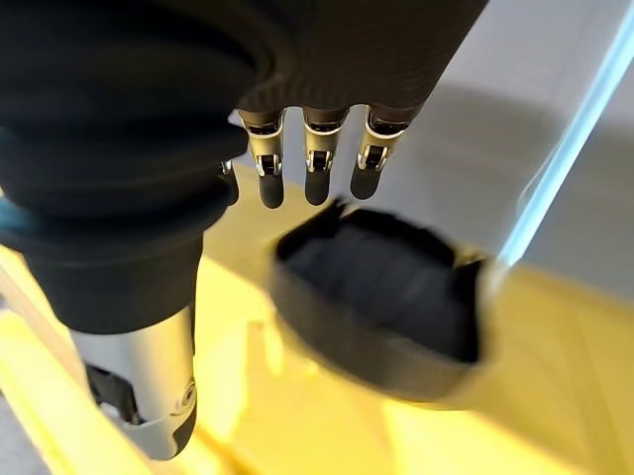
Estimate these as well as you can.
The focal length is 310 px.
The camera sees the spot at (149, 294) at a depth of 69 millimetres.
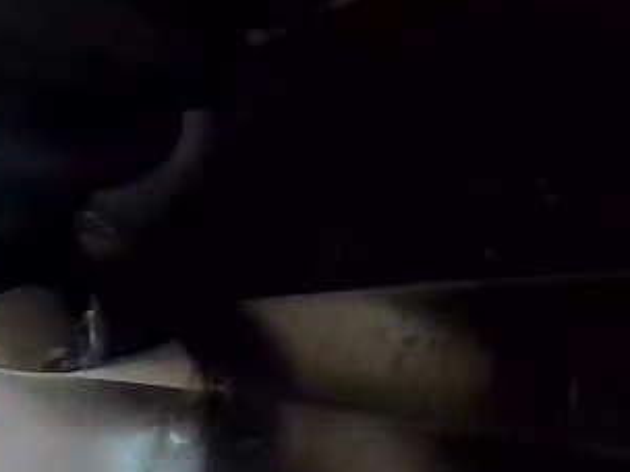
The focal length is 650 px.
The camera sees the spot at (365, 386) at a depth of 96 millimetres.
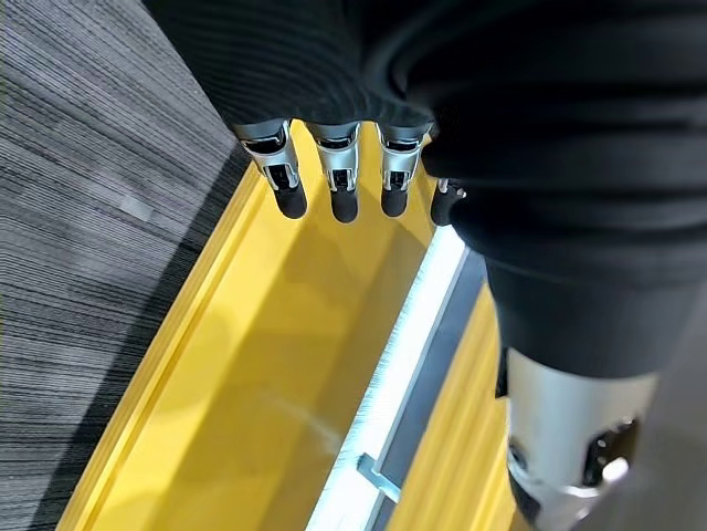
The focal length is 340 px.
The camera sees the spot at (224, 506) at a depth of 459 millimetres.
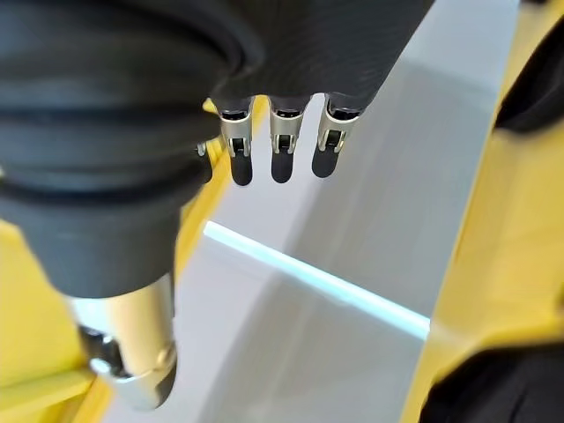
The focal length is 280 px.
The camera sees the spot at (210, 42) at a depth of 57 millimetres.
